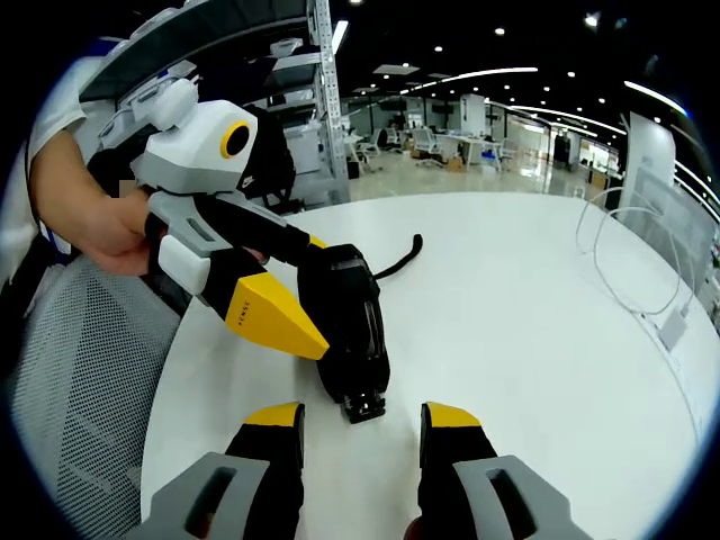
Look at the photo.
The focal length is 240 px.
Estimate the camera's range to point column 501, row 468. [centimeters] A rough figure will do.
4
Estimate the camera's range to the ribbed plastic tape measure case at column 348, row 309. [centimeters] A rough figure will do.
13
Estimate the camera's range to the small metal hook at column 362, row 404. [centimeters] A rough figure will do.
14
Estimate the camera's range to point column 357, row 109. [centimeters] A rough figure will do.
418
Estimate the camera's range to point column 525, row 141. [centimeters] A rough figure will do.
345
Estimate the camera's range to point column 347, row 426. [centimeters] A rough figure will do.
14
